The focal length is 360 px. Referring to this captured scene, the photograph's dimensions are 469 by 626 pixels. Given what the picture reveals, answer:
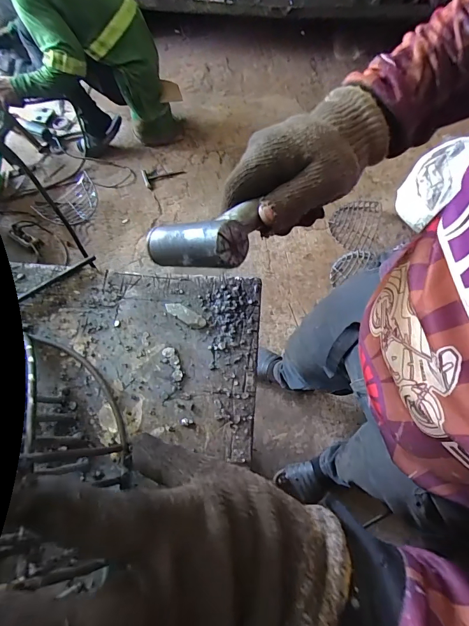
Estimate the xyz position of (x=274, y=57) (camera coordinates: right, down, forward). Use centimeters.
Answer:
(20.1, -128.8, 181.9)

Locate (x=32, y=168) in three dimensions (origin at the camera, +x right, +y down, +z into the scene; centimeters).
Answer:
(-86.7, -62.0, 154.8)

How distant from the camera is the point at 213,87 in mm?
1821

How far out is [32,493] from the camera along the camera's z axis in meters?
0.14

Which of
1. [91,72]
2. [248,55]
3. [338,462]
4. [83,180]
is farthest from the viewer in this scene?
[248,55]

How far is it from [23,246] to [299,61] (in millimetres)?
1604

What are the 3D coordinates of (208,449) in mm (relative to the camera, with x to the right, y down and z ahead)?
(-19, 102, 269)

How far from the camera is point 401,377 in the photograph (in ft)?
0.82

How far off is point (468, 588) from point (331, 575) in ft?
0.26

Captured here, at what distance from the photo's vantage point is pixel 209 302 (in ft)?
1.04

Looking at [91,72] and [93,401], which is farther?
[91,72]

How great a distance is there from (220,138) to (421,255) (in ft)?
5.33

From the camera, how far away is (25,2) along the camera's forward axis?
1088 mm

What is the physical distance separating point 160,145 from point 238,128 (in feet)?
1.32

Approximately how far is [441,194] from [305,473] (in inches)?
39.39

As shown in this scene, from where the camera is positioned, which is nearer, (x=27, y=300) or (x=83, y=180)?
(x=27, y=300)

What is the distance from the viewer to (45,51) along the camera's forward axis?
1.18 metres

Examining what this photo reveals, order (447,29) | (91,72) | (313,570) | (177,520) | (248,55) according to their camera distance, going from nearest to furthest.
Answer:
1. (177,520)
2. (313,570)
3. (447,29)
4. (91,72)
5. (248,55)

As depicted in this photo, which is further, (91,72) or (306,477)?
(91,72)

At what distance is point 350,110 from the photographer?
278 millimetres

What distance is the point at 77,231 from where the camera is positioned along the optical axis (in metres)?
1.41

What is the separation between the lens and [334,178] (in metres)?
0.27

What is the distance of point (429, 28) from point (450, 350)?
0.25 m
